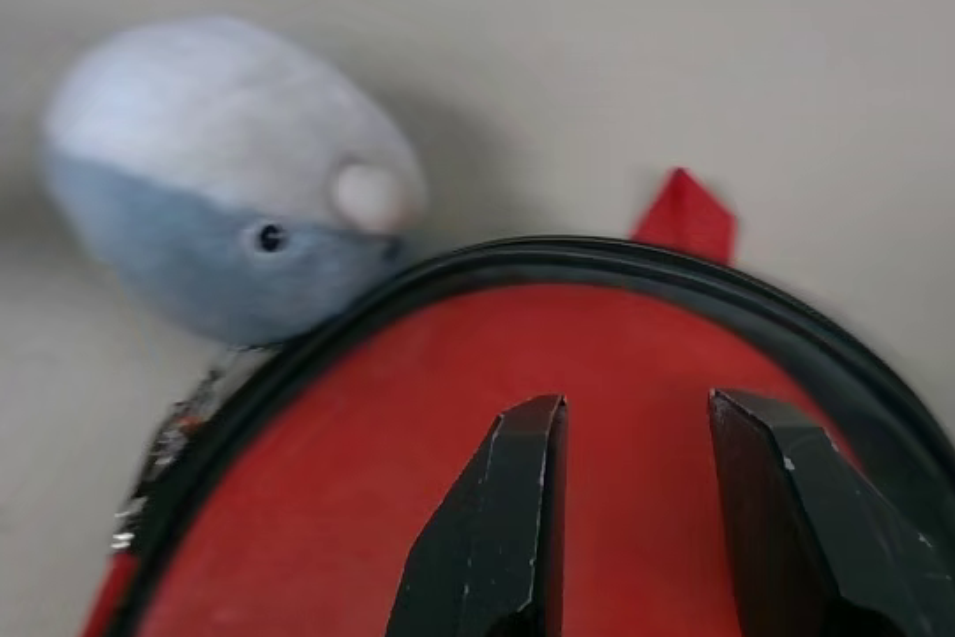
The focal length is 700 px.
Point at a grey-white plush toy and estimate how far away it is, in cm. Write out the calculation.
Pixel: (232, 175)
Edge pixels: (131, 282), (327, 65)
Span in the image = sqrt((327 - 131)^2 + (282 - 65)^2) = 292 px
Real span ≈ 6.4 cm
Distance = focal length * real span / span in the image = 700 * 6.4 / 292 = 15.3 cm
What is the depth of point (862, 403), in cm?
13.9
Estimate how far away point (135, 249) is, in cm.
14.3
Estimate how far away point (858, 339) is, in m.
0.149
